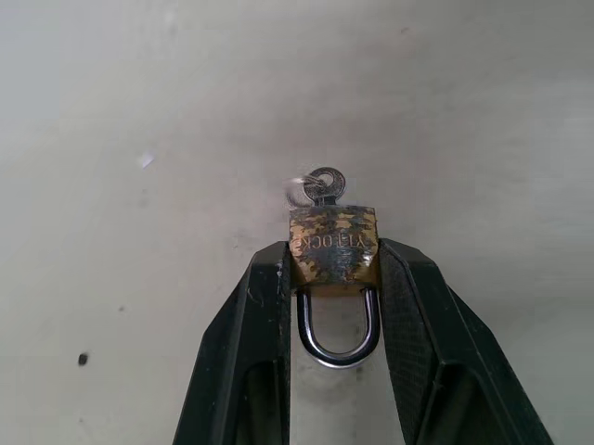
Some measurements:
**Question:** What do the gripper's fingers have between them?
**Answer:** A worn, brass-coloured padlock

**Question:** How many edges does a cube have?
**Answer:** A cube has twelve edges.

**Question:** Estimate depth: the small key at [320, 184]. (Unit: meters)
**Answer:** 0.105

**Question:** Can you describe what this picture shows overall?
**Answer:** Two dark gripper fingers reach in from the bottom of the view over a pale, plain surface. Between them is a worn padlock with a shiny metal shackle, and a small key with rings sits at its other end. A few small specks are scattered on the surface.

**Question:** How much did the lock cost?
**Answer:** The photo can't show what the lock cost, so I can't tell.

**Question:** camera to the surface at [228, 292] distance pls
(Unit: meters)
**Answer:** 0.107

